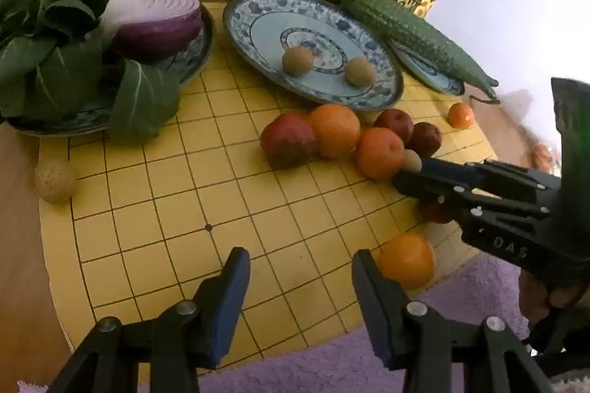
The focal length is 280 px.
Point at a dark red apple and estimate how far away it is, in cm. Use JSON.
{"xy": [288, 144], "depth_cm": 14.4}
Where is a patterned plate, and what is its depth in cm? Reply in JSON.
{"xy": [264, 23], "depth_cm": 22.0}
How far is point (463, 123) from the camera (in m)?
0.266
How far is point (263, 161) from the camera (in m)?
0.163
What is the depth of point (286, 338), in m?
0.122
